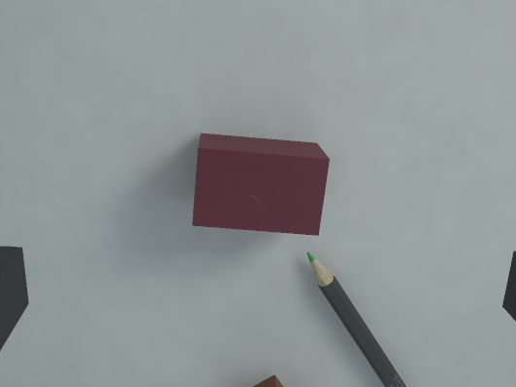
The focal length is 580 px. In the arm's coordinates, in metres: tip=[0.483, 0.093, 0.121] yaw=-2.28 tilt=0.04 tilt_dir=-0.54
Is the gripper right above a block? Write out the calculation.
Block: at (259, 184)
Spot straight below the gripper: (242, 135)
Error right in the image ~ 0.007 m
Error up in the image ~ -0.014 m
Image right, in the arm's axes = (cos(yaw), sin(yaw)) = (cos(-2.28), sin(-2.28)) = (-0.651, -0.759)
Image up, in the arm's axes = (-sin(yaw), cos(yaw)) = (0.759, -0.651)
Move = error right * image right + error up * image up = 0.007 * (-0.651, -0.759) + (-0.014) * (0.759, -0.651) = (-0.015, 0.004) m
Goal = tip + move = (0.483, 0.093) + (-0.015, 0.004) = (0.468, 0.097) m
Length of the move = sqrt((-0.015)**2 + 0.004**2) = 0.016 m
Lined up (within 0.02 m)? 0.016 < 0.02, so yes
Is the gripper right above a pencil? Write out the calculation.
Pencil: at (365, 339)
Spot straight below the gripper: (242, 135)
Error right in the image ~ 0.064 m
Error up in the image ~ -0.101 m
Image right, in the arm's axes = (cos(yaw), sin(yaw)) = (cos(-2.28), sin(-2.28)) = (-0.651, -0.759)
Image up, in the arm's axes = (-sin(yaw), cos(yaw)) = (0.759, -0.651)
Move = error right * image right + error up * image up = 0.064 * (-0.651, -0.759) + (-0.101) * (0.759, -0.651) = (-0.118, 0.017) m
Goal = tip + move = (0.483, 0.093) + (-0.118, 0.017) = (0.365, 0.110) m
Length of the move = sqrt((-0.118)**2 + 0.017**2) = 0.119 m
Lined up (within 0.02 m)? 0.119 >= 0.02, so no
